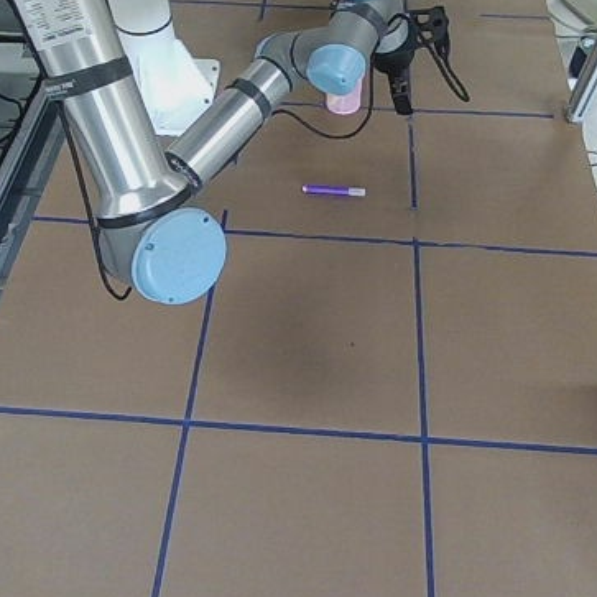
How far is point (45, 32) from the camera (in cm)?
60.7
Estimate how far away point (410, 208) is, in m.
1.294
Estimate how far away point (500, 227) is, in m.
1.265
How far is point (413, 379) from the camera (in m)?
1.068
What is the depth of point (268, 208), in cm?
129.1
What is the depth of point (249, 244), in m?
1.234
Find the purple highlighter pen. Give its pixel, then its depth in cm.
(319, 189), 131.4 cm
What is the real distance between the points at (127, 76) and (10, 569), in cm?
74.3
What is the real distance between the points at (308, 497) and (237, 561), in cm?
13.9
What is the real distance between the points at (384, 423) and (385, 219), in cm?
43.6
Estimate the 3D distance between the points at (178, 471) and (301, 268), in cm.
43.7
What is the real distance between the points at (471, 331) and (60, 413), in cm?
74.1
